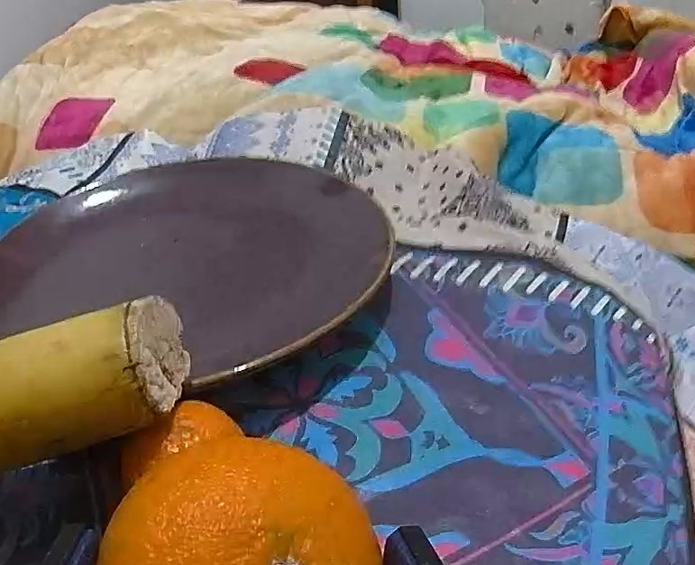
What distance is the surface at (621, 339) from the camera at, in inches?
8.3 in
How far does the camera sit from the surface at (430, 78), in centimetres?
65.0 cm
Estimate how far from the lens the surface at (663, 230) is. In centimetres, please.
41.5 cm
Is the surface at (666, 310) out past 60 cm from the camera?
No
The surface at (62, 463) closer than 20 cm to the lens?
Yes
